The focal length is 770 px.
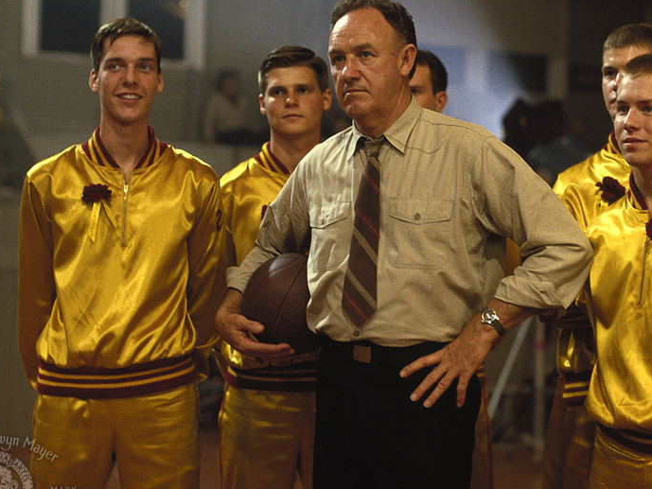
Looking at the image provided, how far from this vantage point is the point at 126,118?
217cm

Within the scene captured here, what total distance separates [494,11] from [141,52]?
6.42 metres

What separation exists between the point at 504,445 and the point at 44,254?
3.69 meters

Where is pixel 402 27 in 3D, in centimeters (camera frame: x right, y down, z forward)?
(18, -50, 176)

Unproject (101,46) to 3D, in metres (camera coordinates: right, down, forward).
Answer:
(-0.64, -0.56, 2.24)

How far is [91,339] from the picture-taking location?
2.07m

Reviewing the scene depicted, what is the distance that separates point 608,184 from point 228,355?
49.4 inches

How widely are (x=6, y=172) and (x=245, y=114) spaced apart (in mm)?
2064

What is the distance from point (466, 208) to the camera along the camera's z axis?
1695 mm

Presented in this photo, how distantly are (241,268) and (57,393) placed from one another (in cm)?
61

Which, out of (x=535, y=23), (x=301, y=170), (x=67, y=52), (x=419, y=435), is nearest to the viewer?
(x=419, y=435)

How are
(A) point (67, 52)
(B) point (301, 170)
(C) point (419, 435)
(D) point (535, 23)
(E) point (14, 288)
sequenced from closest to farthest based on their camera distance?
(C) point (419, 435) → (B) point (301, 170) → (E) point (14, 288) → (A) point (67, 52) → (D) point (535, 23)

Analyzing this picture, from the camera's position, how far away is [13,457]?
2.36 metres

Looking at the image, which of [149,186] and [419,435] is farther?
[149,186]

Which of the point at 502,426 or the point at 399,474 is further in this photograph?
the point at 502,426

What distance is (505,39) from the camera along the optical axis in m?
7.92

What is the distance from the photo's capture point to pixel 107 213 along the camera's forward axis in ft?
7.03

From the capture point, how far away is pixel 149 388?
2114 mm

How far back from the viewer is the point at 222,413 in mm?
2519

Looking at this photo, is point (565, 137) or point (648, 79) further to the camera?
point (565, 137)

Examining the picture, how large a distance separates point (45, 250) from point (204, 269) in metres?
0.44

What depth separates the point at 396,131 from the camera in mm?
1754

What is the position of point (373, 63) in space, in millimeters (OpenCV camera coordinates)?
(106, -403, 1717)
